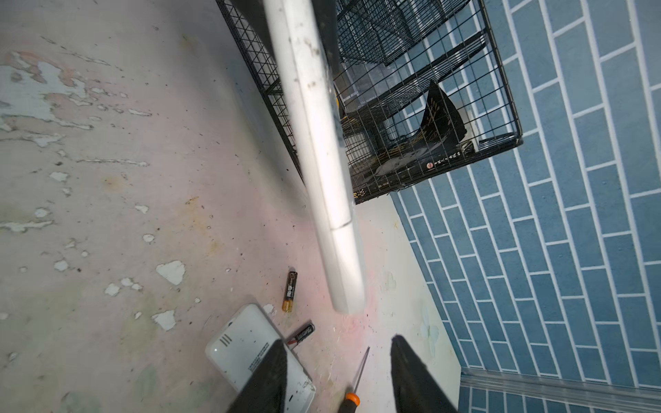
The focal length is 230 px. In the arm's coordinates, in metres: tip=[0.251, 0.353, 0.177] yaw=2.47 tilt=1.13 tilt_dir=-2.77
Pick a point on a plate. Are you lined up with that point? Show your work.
Plate: at (246, 350)
Where the gripper would land if lowered straight down: (188, 340)
Error right in the image ≈ 0.045 m
Error up in the image ≈ -0.008 m
Image right, in the arm's axes = (cos(yaw), sin(yaw)) = (cos(2.47), sin(2.47)) = (-0.783, 0.622)
Image up, in the arm's axes = (-sin(yaw), cos(yaw)) = (-0.622, -0.783)
Move = error right × image right + error up × image up = 0.045 × (-0.783, 0.622) + (-0.008) × (-0.622, -0.783) = (-0.030, 0.034) m
Goal = tip + move = (0.251, 0.353) + (-0.030, 0.034) = (0.221, 0.387) m
Length of the move = √((-0.030)² + 0.034²) = 0.045 m
Lined up (within 0.02 m)? 0.045 ≥ 0.02, so no
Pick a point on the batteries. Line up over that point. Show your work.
Batteries: at (290, 290)
Where the gripper would land if lowered straight down: (188, 340)
Error right in the image ≈ 0.096 m
Error up in the image ≈ 0.047 m
Image right, in the arm's axes = (cos(yaw), sin(yaw)) = (cos(2.47), sin(2.47)) = (-0.783, 0.622)
Image up, in the arm's axes = (-sin(yaw), cos(yaw)) = (-0.622, -0.783)
Move = error right × image right + error up × image up = 0.096 × (-0.783, 0.622) + 0.047 × (-0.622, -0.783) = (-0.104, 0.023) m
Goal = tip + move = (0.251, 0.353) + (-0.104, 0.023) = (0.147, 0.376) m
Length of the move = √((-0.104)² + 0.023²) = 0.107 m
Lined up before moving (within 0.02 m)? 0.107 ≥ 0.02, so no
